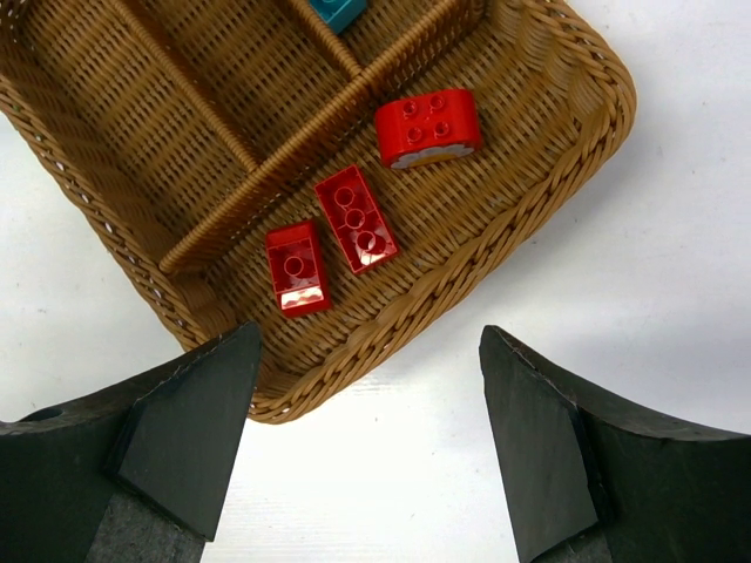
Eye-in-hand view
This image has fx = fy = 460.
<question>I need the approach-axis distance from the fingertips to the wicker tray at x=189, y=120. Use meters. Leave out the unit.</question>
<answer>0.221</answer>
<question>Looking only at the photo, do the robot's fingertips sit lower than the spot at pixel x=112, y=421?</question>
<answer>no</answer>
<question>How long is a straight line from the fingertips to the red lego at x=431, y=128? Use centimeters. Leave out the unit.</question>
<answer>16.4</answer>
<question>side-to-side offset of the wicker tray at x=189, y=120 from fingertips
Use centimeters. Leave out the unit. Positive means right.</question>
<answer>-13.9</answer>
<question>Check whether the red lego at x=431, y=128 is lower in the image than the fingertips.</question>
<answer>no</answer>
